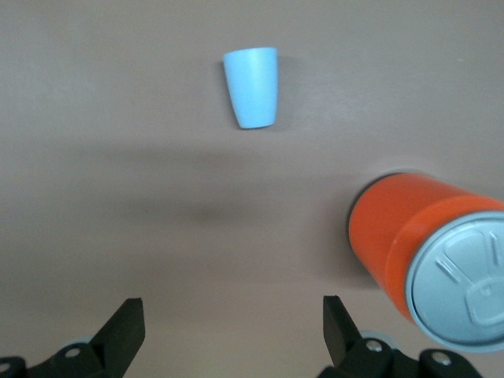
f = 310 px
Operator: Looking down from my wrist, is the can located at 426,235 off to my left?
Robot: no
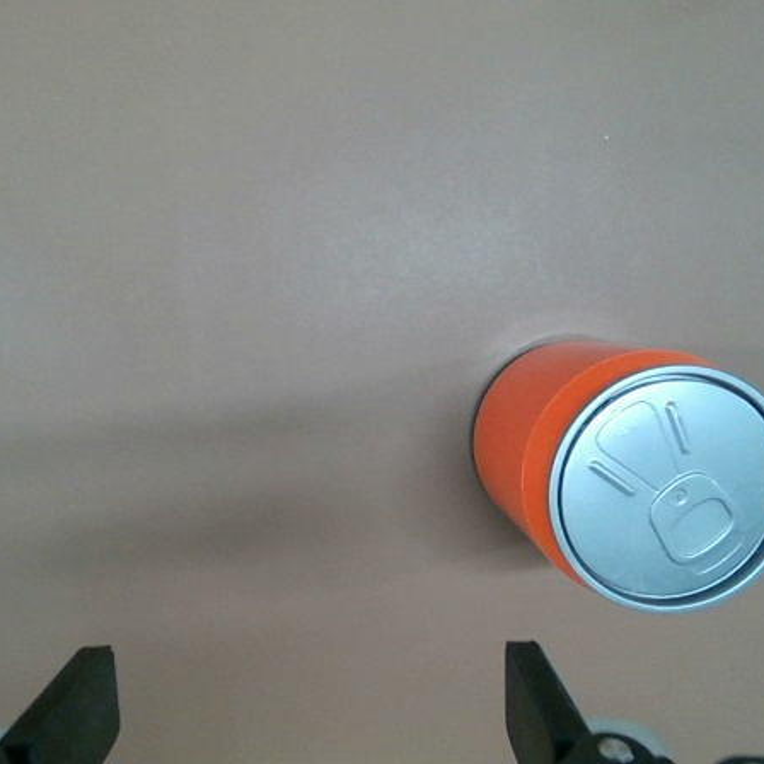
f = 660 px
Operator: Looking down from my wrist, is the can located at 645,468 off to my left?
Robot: no
